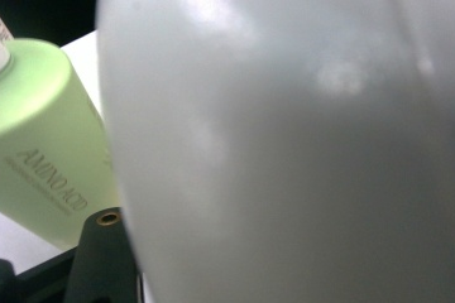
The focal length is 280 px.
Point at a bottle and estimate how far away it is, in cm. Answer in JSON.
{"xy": [39, 174], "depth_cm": 13.8}
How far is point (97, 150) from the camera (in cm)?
16.5
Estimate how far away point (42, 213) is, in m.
0.156
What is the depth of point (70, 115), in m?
0.141
